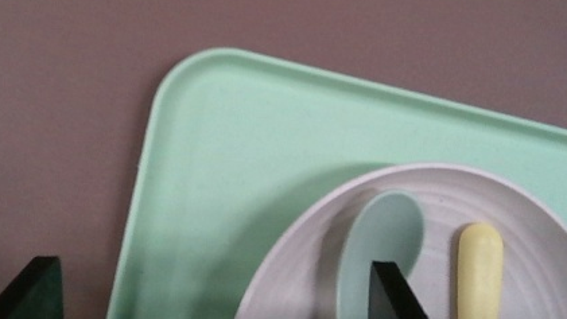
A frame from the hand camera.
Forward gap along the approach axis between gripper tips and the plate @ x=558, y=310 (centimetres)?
7.8

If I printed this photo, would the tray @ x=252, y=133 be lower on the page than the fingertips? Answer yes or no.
no

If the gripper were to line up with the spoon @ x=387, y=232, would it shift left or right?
right

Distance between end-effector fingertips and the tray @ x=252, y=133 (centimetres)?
9.3

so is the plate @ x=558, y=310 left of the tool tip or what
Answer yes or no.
no

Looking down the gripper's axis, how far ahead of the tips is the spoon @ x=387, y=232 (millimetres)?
66

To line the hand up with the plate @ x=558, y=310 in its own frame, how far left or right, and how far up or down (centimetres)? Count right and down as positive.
[15.7, 4.8]

